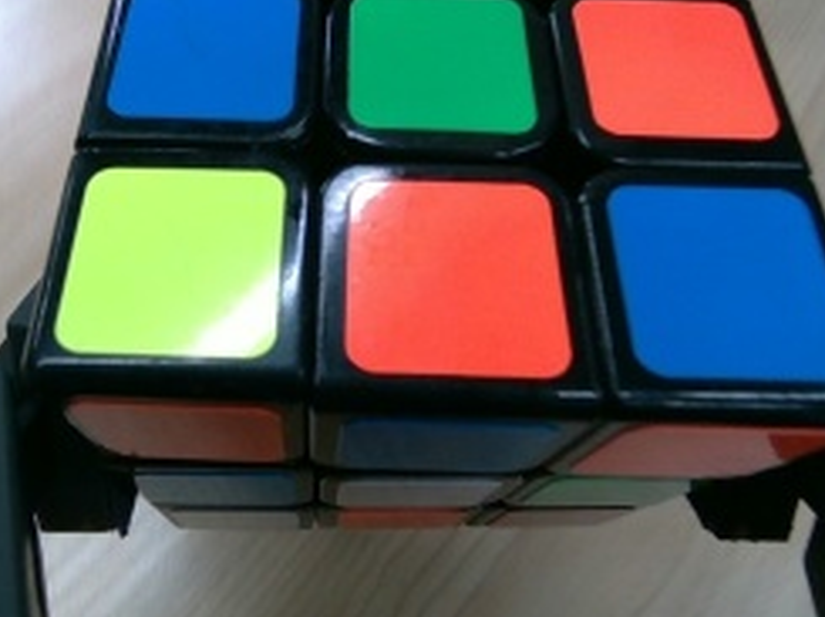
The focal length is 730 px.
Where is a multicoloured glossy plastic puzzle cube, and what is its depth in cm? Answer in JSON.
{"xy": [446, 291], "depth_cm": 5.5}
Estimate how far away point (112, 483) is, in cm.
8.1
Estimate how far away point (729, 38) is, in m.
0.068
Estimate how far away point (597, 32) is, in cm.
6.8
